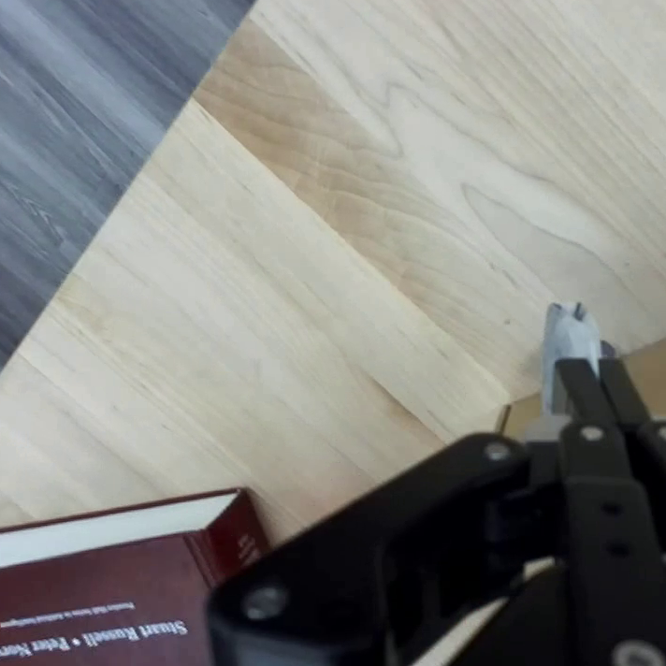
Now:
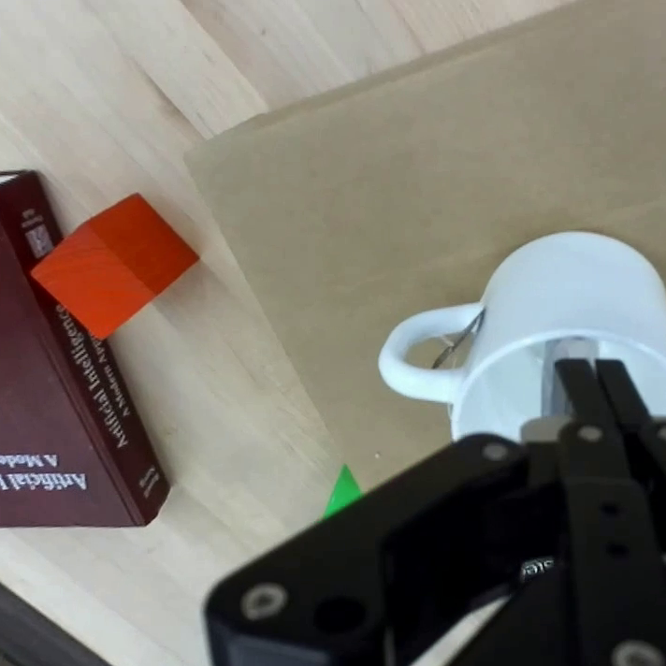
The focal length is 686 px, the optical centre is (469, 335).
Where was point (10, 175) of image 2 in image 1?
[221, 498]
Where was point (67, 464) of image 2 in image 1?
out of view
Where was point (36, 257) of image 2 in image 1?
hidden
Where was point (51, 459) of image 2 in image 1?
out of view
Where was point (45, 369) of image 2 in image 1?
out of view
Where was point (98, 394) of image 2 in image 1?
out of view
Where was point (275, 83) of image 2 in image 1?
[520, 371]
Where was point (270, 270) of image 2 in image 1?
hidden
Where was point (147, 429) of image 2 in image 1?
out of view
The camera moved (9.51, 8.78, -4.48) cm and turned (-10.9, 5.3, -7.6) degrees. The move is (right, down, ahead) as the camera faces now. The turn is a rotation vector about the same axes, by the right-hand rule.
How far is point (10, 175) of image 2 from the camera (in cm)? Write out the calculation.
In image 1: (221, 498)
Lens distortion: small
Without the rotation = (221, 498) rotated by (10.9, -5.3, 7.6) degrees = (142, 330)
Shift in y = 330 - 175 = 155 px
Pixels from centre = 330 - 335 = -5 px
Depth = (focal length * move down - pixels from centre * move ahead) / shift = (686 * 8.78 - (-5) * (-4.48)) / 155 = (6023.08 - 22.4) / 155 = 6000.68 / 155 = 38.7 cm
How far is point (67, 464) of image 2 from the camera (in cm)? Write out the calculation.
In image 1: out of view, so can't triangulate
Estimated depth: about 45.0 cm
